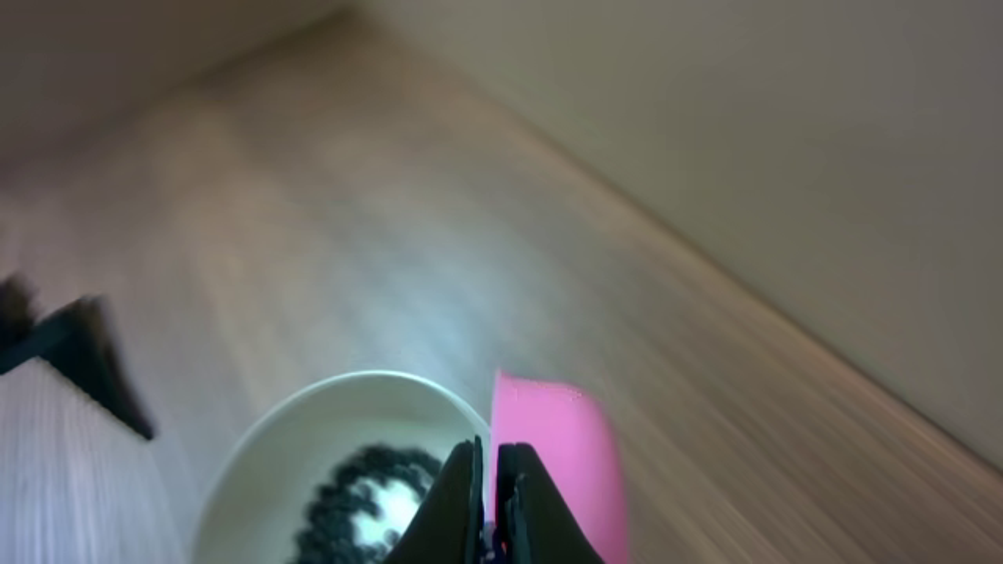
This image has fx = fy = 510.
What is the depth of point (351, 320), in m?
0.458
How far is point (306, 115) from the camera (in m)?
0.662
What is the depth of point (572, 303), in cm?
43.2
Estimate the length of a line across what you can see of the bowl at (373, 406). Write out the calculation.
Actual span ~ 15.0 cm
Opposite edges: (196, 533), (443, 387)
Span in pixels = sqrt((443 - 196)**2 + (533 - 387)**2) = 287 px
